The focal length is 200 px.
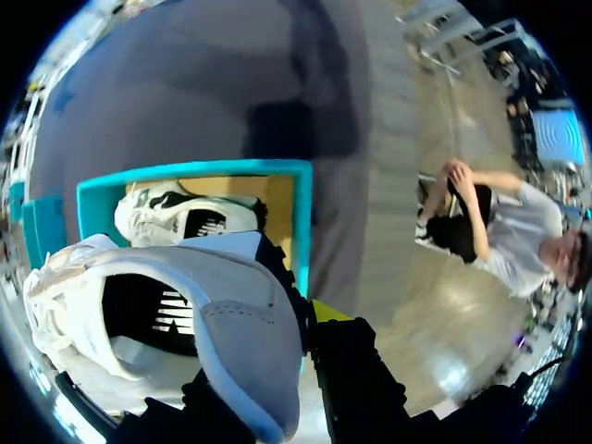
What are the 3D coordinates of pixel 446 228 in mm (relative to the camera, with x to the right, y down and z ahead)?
(623, 10, 628)

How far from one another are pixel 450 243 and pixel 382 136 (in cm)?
59.7

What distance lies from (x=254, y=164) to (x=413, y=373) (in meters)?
2.913

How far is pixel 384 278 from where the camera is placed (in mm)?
367

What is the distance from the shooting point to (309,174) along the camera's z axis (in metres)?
0.180

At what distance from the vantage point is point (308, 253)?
198 mm

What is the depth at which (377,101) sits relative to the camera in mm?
293

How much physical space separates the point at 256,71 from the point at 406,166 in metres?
0.335

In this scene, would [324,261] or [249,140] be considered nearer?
[249,140]

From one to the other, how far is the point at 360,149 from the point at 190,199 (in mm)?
288

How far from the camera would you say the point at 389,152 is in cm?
31.6

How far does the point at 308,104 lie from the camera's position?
291mm

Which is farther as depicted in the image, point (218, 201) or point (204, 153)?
point (204, 153)

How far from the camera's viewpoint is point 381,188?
32.9 centimetres

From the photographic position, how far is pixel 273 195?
0.314m

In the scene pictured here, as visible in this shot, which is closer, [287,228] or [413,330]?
[287,228]

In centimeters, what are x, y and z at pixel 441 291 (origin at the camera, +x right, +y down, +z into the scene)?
(133.9, 59.5, 134.0)
